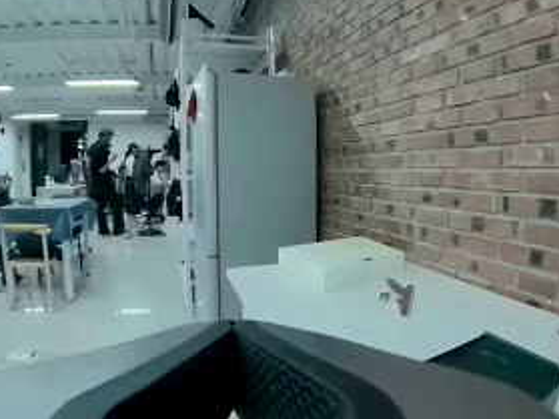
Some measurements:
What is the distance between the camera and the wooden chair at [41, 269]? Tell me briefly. Roughly 97.7 inches.
